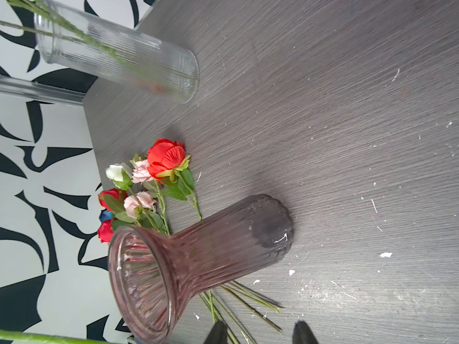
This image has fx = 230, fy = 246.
**Question:** Adding atmospheric haze in post, where far objects fade toward gray, which of the red rose near (165, 156) or the vase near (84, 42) would keep more of its original color?
**Answer:** the vase

**Question:** If the arm carries something sideways from the vase to the red rose near (165, 156), which direction does it move across the picture, right or left?
**Answer:** right

**Question:** Which sideways nudge to the vase is the risky one with the red rose near (165, 156) nearby, right or left from the camera's view?
**Answer:** right

**Question:** At a constant speed, which of the red rose near (165, 156) or the vase would the camera reach sooner if heading straight for it?
**Answer:** the vase

**Question:** Sweeping your gaze down the frame from its upper edge, which would you notice first, the red rose near (165, 156) or the vase?
**Answer:** the vase

